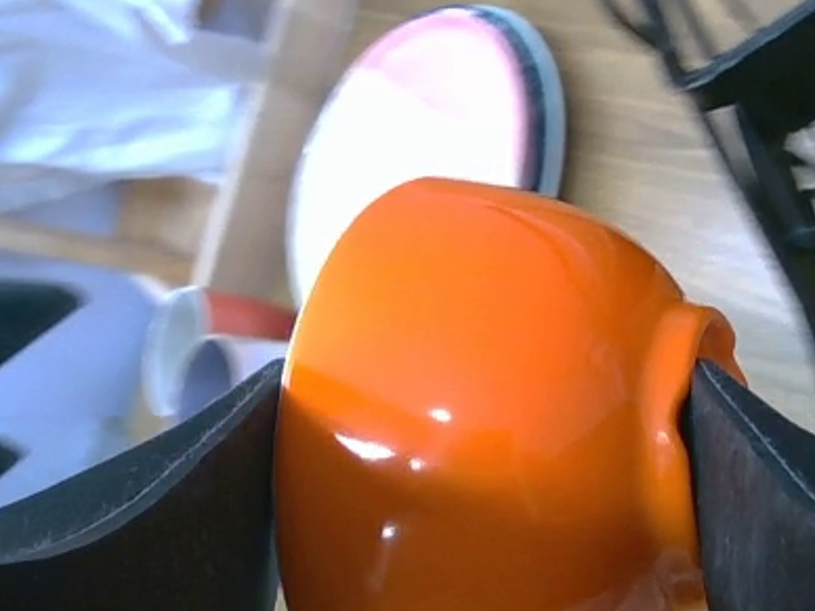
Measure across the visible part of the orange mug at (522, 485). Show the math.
Actual size: about 6.4 cm
Opposite edges: (279, 445), (693, 514)
Size in pixels = sqrt((693 - 279)^2 + (514 - 445)^2) = 420 px
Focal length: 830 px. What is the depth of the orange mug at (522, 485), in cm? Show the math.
Distance = focal length * actual size / size in pixels = 830 * 6.4 / 420 = 12.6 cm
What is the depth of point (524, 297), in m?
0.132
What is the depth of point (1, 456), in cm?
29.0
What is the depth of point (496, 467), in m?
0.118
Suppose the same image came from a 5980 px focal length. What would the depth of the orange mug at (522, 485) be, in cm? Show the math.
Distance = focal length * actual size / size in pixels = 5980 * 6.4 / 420 = 91.1 cm
